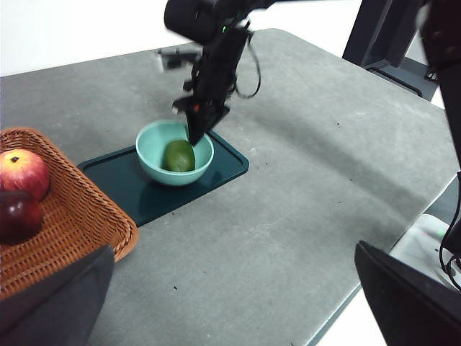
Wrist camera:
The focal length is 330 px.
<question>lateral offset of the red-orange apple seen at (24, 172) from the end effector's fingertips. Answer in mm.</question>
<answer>275 to the left</answer>
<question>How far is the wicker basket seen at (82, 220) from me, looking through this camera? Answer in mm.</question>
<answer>447</answer>
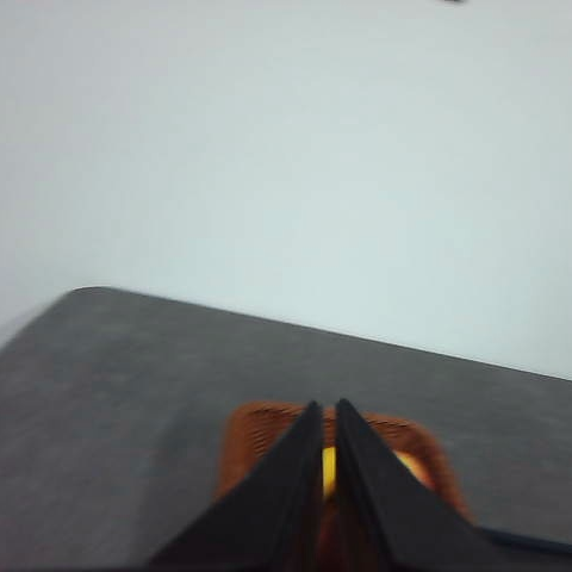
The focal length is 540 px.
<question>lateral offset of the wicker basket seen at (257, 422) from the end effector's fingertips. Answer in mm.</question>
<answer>66 to the left</answer>
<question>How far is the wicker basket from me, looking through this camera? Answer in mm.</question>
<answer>494</answer>
